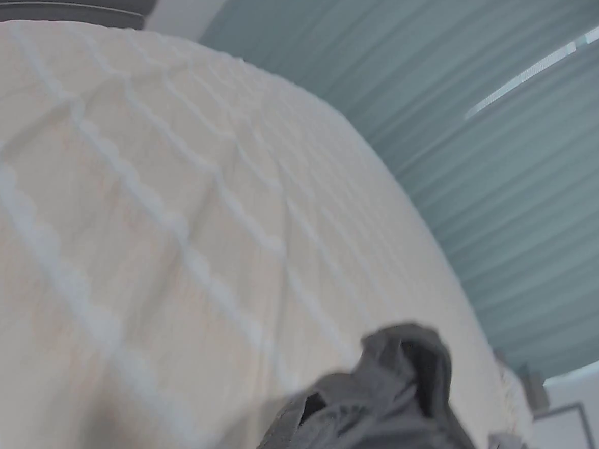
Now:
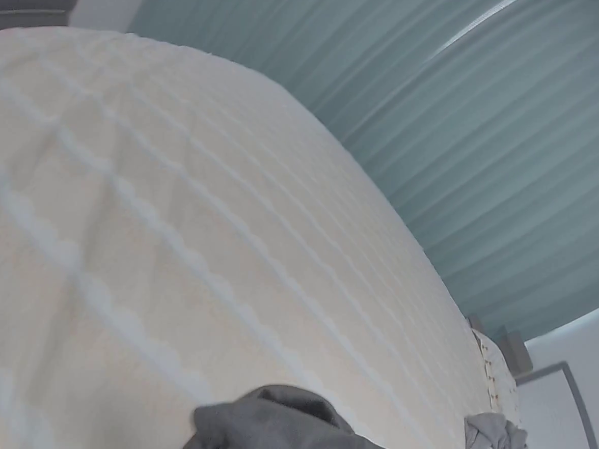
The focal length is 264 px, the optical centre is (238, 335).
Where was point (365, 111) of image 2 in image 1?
[415, 149]
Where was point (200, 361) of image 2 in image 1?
[349, 335]
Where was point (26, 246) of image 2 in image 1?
[251, 233]
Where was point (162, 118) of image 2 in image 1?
[292, 151]
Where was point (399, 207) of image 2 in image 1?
[438, 242]
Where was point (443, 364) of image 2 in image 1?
[474, 384]
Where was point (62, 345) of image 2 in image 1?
[285, 306]
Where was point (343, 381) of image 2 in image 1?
hidden
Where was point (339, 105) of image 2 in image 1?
[392, 141]
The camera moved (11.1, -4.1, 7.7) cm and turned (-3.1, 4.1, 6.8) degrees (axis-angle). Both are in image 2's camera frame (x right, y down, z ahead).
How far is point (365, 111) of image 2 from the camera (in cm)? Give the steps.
In image 1: (415, 149)
Lens distortion: too large to triangulate
Estimated depth ≈ 97.6 cm
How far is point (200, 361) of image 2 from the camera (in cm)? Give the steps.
In image 1: (349, 335)
Lens distortion: small
With the camera's turn undone = (349, 335) rotated by (3.1, -4.1, -6.8) degrees = (326, 309)
Shift in x = 326 - 200 = 126 px
Pixels from centre = 326 - 238 = 88 px
Depth = (focal length × move right - pixels from centre × move ahead) / shift = (264 × 11.1 - 88 × 7.7) / 126 = (2930.4 - 677.6) / 126 = 2252.8 / 126 = 17.9 cm
